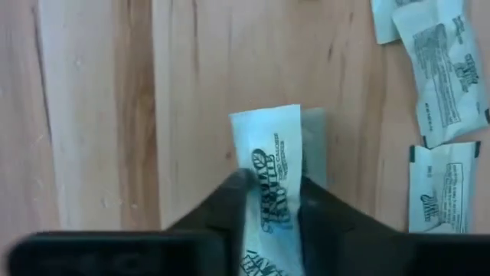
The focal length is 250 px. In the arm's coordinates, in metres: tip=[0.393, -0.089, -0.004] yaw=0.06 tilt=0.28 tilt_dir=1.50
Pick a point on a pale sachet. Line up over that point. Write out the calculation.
Pale sachet: at (442, 165)
Going straight down, the gripper lands at: (269, 183)
Error right in the picture ≈ 0.074 m
Error up in the picture ≈ 0.009 m
Picture right, in the arm's axes = (cos(yaw), sin(yaw)) = (cos(0.06), sin(0.06)) = (0.998, 0.060)
Picture up, in the arm's axes = (-sin(yaw), cos(yaw)) = (-0.060, 0.998)
Move = error right × picture right + error up × picture up = 0.074 × (0.998, 0.060) + 0.009 × (-0.060, 0.998) = (0.073, 0.013) m
Goal = tip + move = (0.393, -0.089) + (0.073, 0.013) = (0.466, -0.076) m
Length of the move = √(0.073² + 0.013²) = 0.074 m
Lined up to begin with (within 0.02 m)? 0.074 ≥ 0.02, so no
